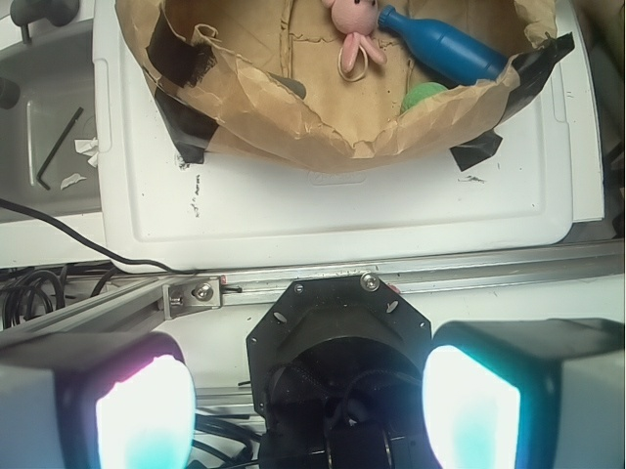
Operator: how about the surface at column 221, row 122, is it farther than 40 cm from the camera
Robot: no
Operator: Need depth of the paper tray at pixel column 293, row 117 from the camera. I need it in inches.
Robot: 6.0 in or so.
